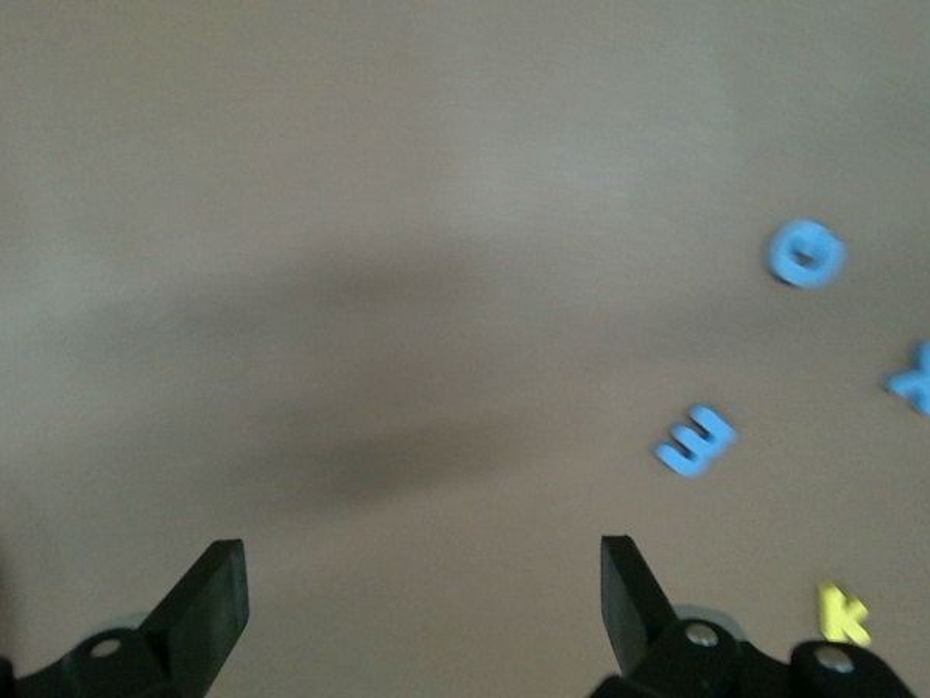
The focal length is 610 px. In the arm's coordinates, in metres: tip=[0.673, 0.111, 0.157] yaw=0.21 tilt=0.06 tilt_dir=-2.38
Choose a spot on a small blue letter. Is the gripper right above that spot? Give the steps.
Small blue letter: at (806, 253)
Where the gripper would land: (455, 395)
Offset right in the image: about 0.179 m
Offset up in the image: about 0.072 m
Image right, in the arm's axes = (cos(yaw), sin(yaw)) = (cos(0.21), sin(0.21)) = (0.978, 0.208)
Image up, in the arm's axes = (-sin(yaw), cos(yaw)) = (-0.208, 0.978)
Move = offset right * image right + offset up * image up = 0.179 * (0.978, 0.208) + 0.072 * (-0.208, 0.978) = (0.160, 0.108) m
New position = tip + move = (0.673, 0.111) + (0.160, 0.108) = (0.833, 0.219) m
Distance to move = sqrt(0.160^2 + 0.108^2) = 0.193 m
Lined up (within 0.02 m)? 0.193 >= 0.02, so no
